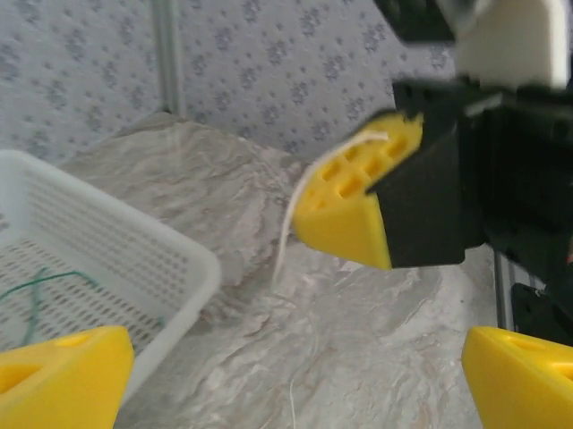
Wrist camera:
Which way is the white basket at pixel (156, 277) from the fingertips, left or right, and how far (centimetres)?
My estimate is 15.0 centimetres to the left.
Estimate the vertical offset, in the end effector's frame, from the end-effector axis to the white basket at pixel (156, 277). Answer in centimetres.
Move 15.3 centimetres down.
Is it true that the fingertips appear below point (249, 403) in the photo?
No.
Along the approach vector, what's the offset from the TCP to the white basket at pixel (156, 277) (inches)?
Close to 9.6 inches.
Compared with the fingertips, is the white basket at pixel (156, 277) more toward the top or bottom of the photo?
The white basket at pixel (156, 277) is nearer the top of the photo than the fingertips.
